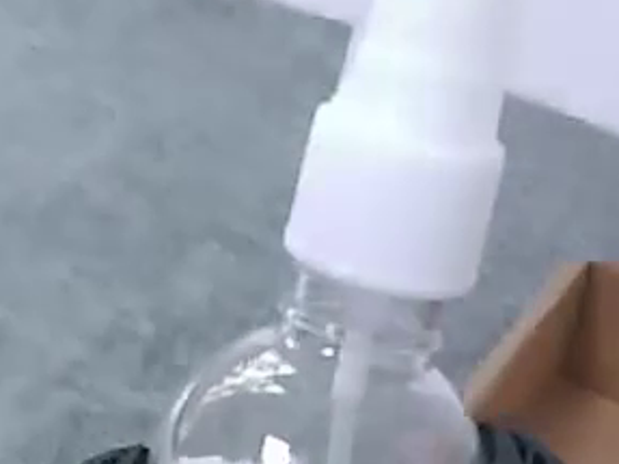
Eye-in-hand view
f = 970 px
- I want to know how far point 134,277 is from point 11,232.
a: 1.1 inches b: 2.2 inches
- b
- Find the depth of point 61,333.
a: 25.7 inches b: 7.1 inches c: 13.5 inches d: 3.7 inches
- c
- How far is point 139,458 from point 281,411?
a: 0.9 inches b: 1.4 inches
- a
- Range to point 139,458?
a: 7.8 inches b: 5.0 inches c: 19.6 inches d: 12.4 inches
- b
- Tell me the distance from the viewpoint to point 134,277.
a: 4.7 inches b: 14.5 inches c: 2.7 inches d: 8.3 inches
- b
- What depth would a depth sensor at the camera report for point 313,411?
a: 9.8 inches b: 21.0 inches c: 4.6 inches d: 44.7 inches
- c
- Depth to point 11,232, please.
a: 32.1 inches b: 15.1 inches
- b
